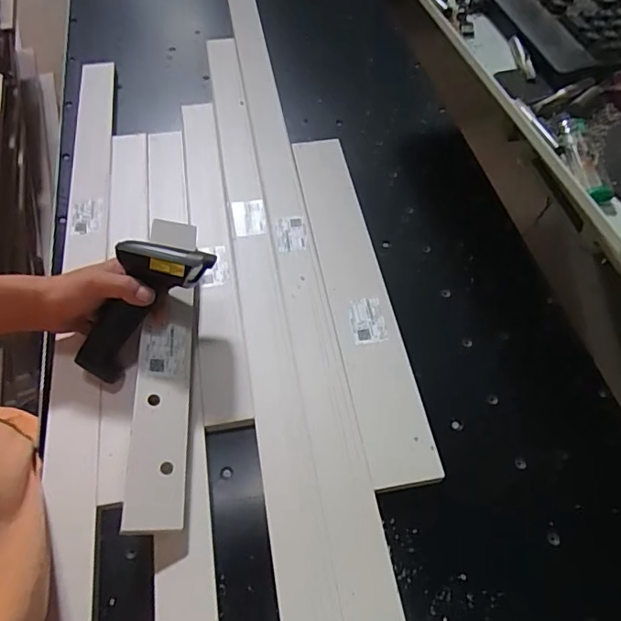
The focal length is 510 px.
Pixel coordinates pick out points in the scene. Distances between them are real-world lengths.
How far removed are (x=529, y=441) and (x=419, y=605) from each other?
194 millimetres

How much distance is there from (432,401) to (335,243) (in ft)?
0.81

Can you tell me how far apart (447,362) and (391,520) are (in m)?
0.18

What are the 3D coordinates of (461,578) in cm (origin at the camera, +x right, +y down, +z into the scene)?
(13.4, 23.8, 45.7)

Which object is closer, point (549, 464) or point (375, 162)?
point (549, 464)

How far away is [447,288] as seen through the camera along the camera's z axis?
2.081ft

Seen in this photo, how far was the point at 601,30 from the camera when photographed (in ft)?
1.57

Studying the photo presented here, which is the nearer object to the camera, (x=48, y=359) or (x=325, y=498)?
(x=325, y=498)

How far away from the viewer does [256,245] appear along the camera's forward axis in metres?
0.65

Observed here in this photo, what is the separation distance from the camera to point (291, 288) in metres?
0.62

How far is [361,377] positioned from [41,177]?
1.67m

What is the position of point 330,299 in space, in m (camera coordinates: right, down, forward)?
(0.023, -0.013, 0.605)

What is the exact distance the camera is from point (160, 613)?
16.65 inches

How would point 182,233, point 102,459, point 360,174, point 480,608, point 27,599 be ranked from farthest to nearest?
point 360,174 → point 182,233 → point 102,459 → point 480,608 → point 27,599

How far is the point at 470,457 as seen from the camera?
522 millimetres

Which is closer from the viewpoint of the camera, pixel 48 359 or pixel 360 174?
pixel 48 359

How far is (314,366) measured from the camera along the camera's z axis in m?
0.56

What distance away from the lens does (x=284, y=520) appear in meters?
0.47

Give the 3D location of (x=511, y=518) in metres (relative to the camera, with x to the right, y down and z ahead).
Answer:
(0.190, 0.197, 0.486)

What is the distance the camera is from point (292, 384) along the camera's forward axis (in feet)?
1.81

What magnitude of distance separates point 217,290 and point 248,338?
7.1 centimetres

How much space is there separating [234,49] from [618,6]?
0.67 metres

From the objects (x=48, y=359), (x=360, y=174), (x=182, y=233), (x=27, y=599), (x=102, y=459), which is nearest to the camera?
(x=27, y=599)
